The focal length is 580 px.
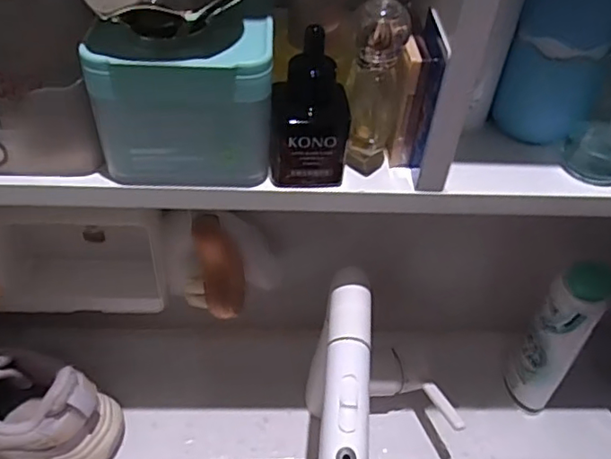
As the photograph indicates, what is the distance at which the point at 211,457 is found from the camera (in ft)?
1.740

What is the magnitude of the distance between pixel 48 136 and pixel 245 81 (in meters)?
0.120

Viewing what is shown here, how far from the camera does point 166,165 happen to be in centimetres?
31.5

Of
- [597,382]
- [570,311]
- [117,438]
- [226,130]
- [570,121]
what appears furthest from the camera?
[597,382]

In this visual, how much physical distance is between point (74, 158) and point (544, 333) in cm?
40.7

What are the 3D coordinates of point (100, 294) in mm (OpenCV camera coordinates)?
(-189, 60, 537)

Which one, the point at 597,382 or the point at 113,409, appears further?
the point at 597,382

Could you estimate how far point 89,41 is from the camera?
0.277 metres

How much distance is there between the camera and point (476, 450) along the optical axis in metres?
0.536

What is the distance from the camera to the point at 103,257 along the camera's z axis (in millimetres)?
535

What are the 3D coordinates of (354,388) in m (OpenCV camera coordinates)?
(0.029, 0.094, 0.346)

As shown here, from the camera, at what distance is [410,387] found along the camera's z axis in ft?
1.726

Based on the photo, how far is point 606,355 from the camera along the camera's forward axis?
0.568 metres

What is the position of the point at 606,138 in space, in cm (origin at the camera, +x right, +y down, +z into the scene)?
(18.2, -5.5, 35.4)

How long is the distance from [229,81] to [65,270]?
0.316 metres

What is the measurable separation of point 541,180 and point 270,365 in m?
0.343

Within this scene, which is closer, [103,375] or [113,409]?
[113,409]

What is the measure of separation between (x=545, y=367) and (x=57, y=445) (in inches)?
16.56

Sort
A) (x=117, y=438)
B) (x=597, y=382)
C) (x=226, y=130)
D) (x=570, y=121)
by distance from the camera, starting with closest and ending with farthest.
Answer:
(x=226, y=130), (x=570, y=121), (x=117, y=438), (x=597, y=382)

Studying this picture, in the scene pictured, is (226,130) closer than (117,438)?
Yes

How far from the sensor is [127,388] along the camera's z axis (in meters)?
0.585

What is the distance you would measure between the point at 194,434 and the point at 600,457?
374 millimetres

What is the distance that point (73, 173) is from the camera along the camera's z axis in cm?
32.9
